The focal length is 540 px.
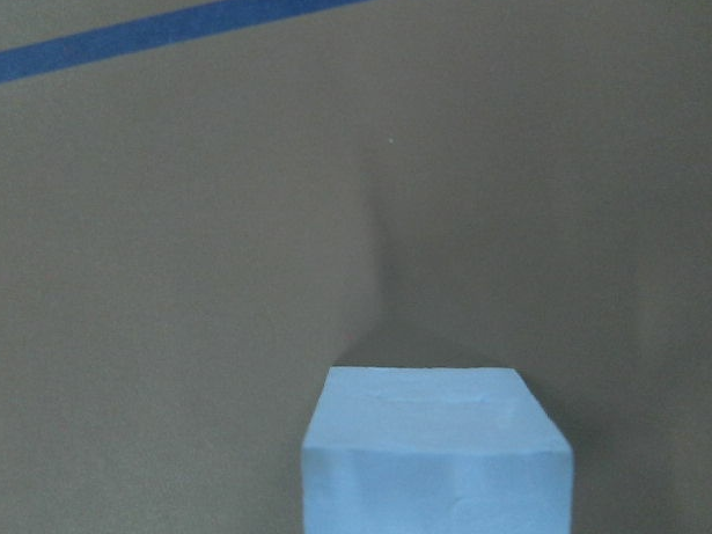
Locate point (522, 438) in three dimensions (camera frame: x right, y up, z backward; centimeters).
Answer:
(4.0, -4.1, -12.9)

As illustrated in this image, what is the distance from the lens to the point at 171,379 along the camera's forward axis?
0.616 feet

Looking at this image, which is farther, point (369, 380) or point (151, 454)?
point (151, 454)

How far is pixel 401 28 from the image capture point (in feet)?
0.55

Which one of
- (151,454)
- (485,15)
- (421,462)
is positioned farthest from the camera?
(151,454)

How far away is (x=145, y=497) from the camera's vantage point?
0.19 m

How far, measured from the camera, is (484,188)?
172mm

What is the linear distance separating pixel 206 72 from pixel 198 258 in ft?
0.20

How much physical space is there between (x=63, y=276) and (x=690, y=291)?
0.684 ft

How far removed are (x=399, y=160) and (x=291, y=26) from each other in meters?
0.06

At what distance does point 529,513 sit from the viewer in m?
0.12

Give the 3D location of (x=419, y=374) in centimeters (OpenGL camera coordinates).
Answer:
(2.1, -3.5, -17.3)

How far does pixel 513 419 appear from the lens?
0.14 metres

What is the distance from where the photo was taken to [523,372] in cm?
17.7

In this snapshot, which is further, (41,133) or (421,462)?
(41,133)

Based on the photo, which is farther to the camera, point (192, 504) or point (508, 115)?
point (192, 504)

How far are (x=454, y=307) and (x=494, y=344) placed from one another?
0.02 m

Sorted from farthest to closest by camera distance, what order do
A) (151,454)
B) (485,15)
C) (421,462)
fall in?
1. (151,454)
2. (485,15)
3. (421,462)

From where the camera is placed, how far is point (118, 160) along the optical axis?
18.0 centimetres

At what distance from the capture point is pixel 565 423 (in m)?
0.18

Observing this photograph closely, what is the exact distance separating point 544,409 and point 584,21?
123 millimetres

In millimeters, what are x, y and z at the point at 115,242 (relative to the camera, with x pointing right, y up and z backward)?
(-82, 8, -183)

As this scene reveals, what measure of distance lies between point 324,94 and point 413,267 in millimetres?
63
